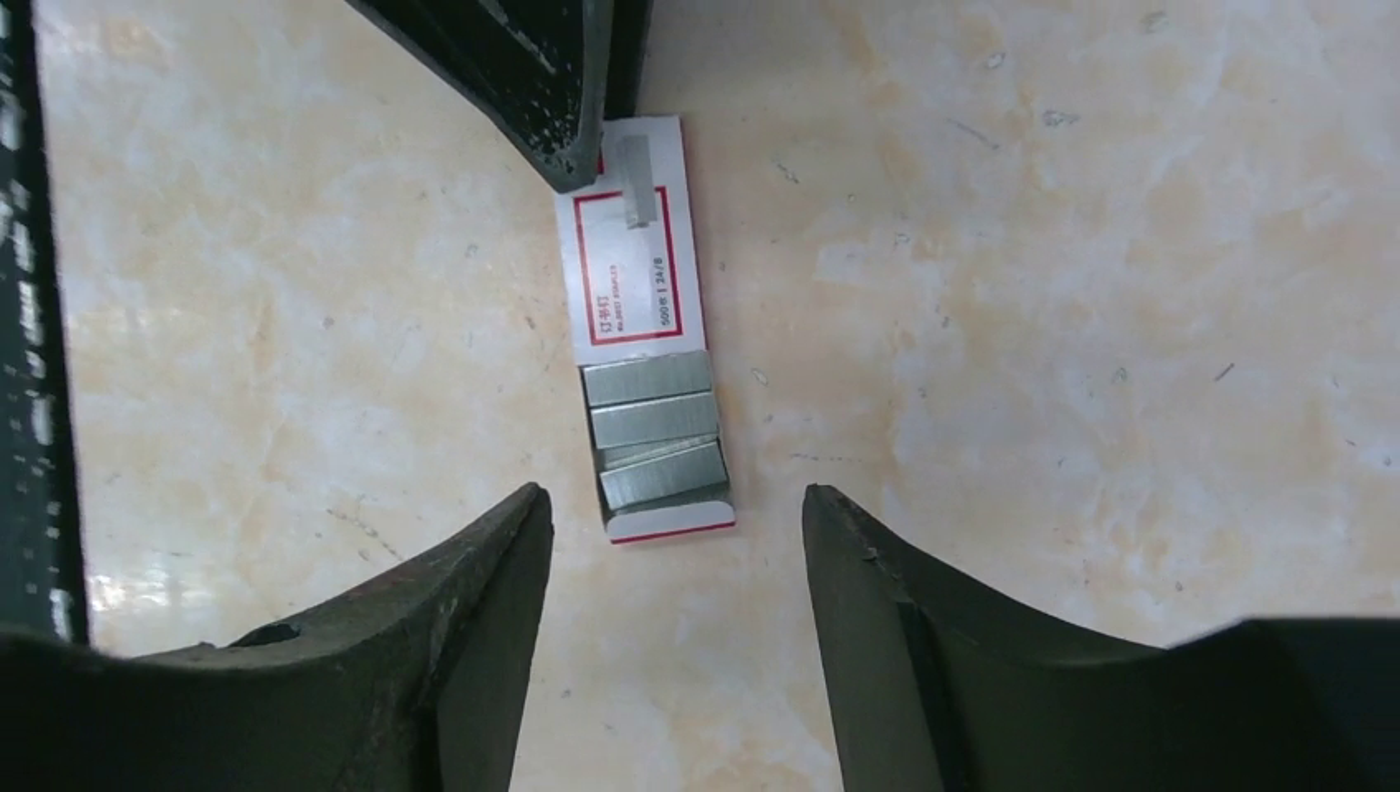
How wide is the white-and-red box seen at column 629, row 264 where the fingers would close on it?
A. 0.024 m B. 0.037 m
B
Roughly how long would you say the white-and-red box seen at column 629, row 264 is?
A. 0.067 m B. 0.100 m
A
